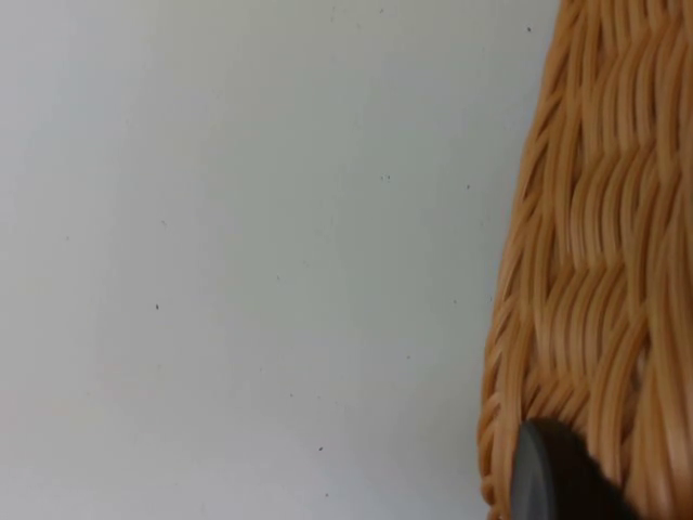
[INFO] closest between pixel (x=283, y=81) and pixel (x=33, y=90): Pixel (x=33, y=90).
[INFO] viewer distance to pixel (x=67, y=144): 186 millimetres.
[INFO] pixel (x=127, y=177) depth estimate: 193 millimetres.
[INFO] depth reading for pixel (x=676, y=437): 96 millimetres.
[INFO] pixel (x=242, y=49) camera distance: 209 millimetres.
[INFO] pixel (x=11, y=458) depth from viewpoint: 179 millimetres.
